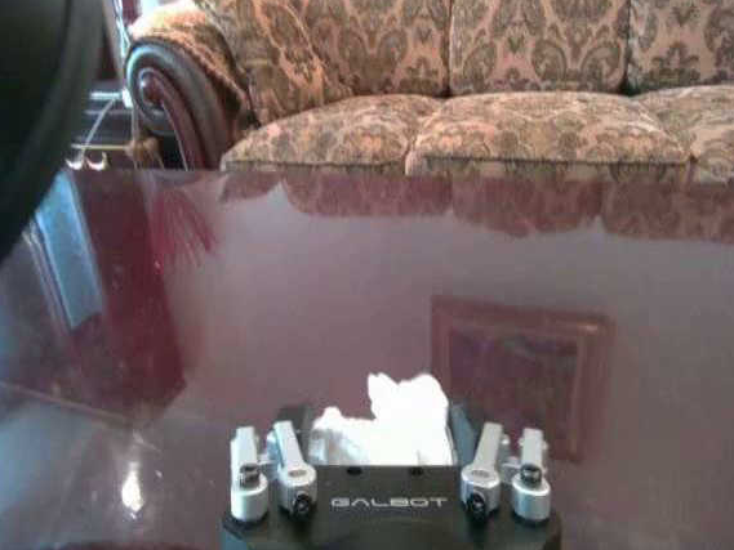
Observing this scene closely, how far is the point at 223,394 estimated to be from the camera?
29.2 cm

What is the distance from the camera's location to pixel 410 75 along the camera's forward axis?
148.5 cm

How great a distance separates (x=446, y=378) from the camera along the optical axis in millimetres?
291

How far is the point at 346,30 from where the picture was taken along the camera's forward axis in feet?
5.001

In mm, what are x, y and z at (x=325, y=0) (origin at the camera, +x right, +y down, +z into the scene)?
(-152, -754, 1532)

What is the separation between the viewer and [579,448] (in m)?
0.237

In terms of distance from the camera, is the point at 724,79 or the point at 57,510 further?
the point at 724,79

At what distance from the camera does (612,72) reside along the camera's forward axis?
130.5cm

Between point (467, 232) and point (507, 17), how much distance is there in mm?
1128

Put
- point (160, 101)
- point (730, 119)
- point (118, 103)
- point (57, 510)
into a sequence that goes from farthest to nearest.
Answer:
point (118, 103) > point (160, 101) > point (730, 119) > point (57, 510)

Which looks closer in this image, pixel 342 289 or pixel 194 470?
pixel 194 470

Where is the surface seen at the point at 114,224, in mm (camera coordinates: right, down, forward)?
(-357, -53, 578)

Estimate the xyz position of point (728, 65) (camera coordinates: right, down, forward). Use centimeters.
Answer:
(100.1, -43.7, 119.5)

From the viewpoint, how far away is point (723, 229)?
1.423 feet

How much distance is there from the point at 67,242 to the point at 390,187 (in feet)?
1.451

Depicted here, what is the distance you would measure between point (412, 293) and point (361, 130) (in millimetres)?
763

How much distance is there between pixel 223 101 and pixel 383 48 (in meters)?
0.601

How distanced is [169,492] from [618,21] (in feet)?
4.984

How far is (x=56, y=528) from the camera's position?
216mm

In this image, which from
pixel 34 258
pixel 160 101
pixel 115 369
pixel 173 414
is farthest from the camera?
pixel 160 101

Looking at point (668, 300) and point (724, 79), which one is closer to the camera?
point (668, 300)

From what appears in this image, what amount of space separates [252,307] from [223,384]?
9.1 cm

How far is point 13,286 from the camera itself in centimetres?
45.7
